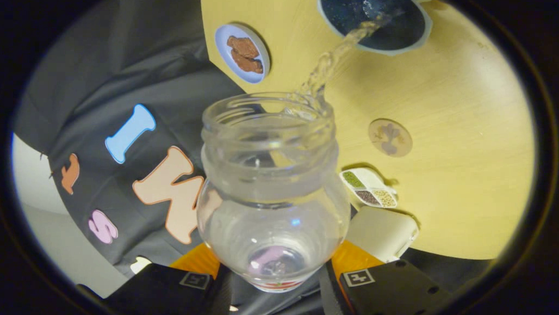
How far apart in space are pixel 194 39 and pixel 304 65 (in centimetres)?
67.8

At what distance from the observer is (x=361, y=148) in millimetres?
375

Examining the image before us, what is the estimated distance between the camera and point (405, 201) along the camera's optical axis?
360 millimetres

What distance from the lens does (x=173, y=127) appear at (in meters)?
0.61

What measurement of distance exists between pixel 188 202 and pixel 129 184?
12.11 inches

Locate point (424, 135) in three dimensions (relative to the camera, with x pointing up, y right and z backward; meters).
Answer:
(0.043, 0.234, -0.216)

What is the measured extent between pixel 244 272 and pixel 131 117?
34.16 inches

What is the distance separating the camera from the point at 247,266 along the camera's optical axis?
2.83 inches

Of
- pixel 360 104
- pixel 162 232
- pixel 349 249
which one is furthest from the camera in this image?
pixel 162 232

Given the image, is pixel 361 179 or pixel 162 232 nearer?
pixel 361 179

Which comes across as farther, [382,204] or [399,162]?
[382,204]

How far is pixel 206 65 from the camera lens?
625 mm

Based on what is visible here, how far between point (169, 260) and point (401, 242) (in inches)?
34.69

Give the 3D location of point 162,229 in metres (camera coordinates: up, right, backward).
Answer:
(-0.340, -0.485, -0.562)

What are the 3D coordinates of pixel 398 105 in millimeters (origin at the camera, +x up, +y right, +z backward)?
(95, 187, -225)

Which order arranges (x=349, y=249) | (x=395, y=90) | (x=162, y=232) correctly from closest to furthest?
1. (x=349, y=249)
2. (x=395, y=90)
3. (x=162, y=232)

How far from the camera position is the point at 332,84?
30.0 centimetres

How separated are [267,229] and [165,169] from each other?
680mm

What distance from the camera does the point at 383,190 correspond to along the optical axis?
39.4cm

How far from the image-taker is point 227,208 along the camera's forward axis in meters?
0.08

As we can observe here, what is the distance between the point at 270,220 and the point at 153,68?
3.106 feet

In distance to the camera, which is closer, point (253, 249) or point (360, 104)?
point (253, 249)

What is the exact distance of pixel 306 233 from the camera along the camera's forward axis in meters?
0.08
